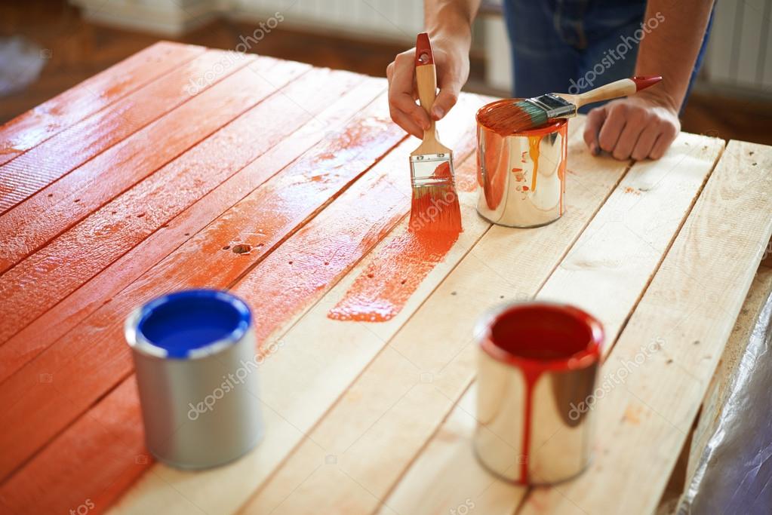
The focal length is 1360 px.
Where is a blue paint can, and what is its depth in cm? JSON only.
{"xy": [196, 378], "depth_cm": 108.0}
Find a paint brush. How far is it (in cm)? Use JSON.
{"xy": [432, 159], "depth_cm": 140.4}
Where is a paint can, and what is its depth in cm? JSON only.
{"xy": [536, 390], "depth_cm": 106.1}
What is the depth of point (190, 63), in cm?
183.9
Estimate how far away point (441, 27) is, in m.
1.640
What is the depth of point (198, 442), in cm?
110.8
